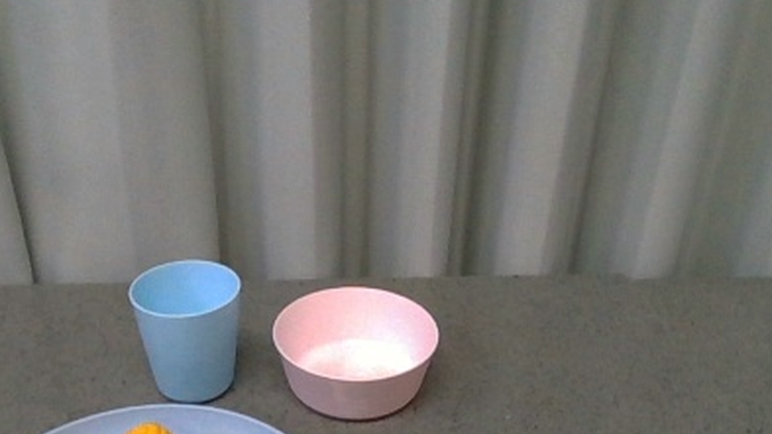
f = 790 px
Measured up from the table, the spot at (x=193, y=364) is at 39 mm.
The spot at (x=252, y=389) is 0 mm above the table.
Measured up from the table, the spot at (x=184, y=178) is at 103 mm.
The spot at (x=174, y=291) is 67 mm above the table.
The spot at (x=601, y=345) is 0 mm above the table.
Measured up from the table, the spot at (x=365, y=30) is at 219 mm.
